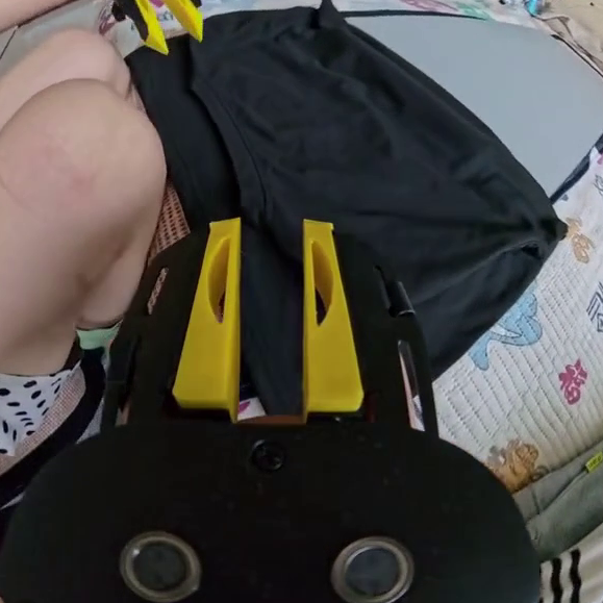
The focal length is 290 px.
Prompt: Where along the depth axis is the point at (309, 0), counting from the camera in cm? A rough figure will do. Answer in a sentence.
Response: The camera is separated from the point at (309, 0) by 49 cm.

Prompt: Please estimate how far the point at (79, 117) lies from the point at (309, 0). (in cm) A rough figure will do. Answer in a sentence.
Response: The Euclidean distance from the point at (79, 117) to the point at (309, 0) measures 72 cm.

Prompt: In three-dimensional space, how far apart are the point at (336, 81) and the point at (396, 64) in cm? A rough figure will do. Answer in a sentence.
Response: A straight line from the point at (336, 81) to the point at (396, 64) would be 14 cm long.

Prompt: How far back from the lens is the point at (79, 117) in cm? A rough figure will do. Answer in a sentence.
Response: The camera is separated from the point at (79, 117) by 17 cm.

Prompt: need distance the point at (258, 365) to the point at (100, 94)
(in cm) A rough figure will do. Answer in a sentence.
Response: A string stretched from the point at (258, 365) to the point at (100, 94) would measure 29 cm.

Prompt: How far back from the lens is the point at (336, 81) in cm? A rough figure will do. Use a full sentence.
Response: The distance between the camera and the point at (336, 81) comes out to 37 cm.

